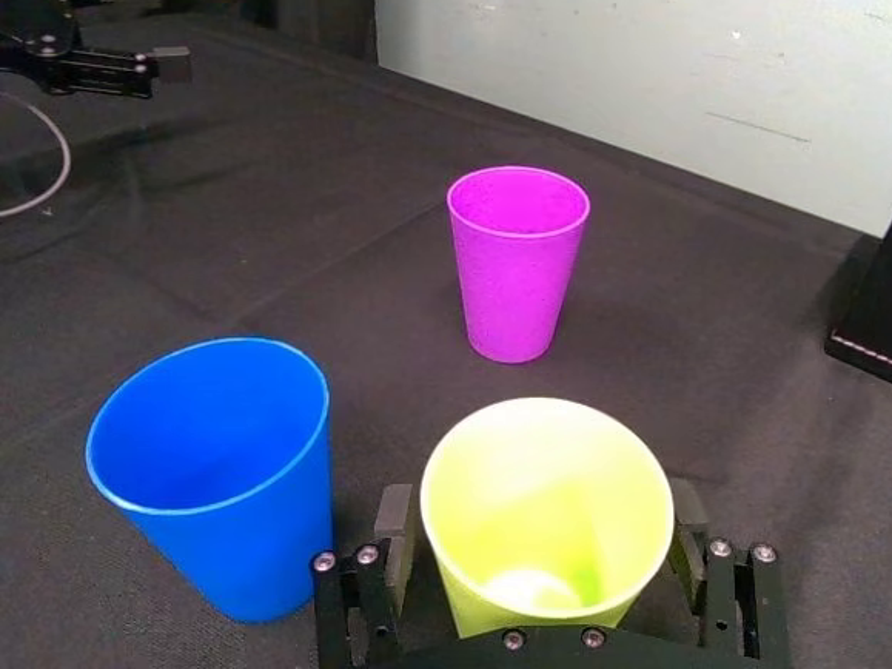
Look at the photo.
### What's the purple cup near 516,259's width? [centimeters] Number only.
5.4

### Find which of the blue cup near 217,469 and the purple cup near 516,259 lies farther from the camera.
purple cup

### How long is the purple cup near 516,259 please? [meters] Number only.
0.097

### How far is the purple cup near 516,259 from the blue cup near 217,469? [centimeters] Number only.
13.9

